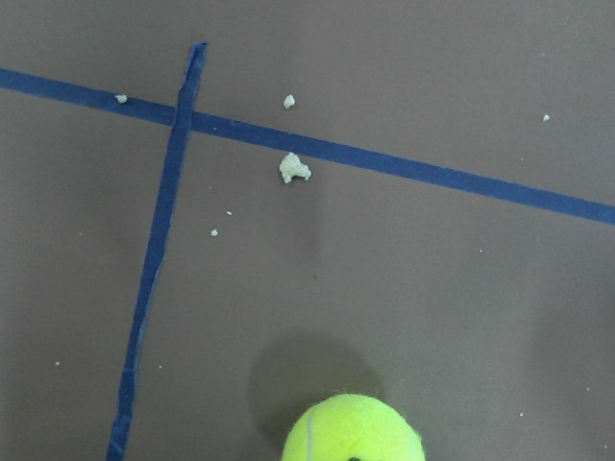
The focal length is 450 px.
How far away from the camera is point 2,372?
23.9cm

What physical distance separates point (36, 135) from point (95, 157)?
0.103 feet

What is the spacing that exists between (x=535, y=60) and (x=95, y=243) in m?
0.250

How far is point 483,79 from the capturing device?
23.3 centimetres

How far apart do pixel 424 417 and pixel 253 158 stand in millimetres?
170

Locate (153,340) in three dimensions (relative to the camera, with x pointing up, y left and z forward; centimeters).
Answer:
(-5.8, 8.3, 24.0)

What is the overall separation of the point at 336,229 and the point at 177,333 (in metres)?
0.103

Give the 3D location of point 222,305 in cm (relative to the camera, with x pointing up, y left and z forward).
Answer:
(-4.0, 4.6, 24.0)

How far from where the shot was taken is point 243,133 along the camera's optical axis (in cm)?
23.2

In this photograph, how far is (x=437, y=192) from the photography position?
0.779 ft

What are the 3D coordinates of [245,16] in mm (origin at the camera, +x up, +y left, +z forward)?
(110, 32, 227)

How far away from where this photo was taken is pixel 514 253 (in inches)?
9.51

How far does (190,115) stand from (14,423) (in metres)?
0.192

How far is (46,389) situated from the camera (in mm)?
240

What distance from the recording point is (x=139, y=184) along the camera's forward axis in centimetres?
23.3

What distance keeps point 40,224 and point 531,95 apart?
0.874 ft

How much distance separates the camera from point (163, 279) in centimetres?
23.8

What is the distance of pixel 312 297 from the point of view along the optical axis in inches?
9.48
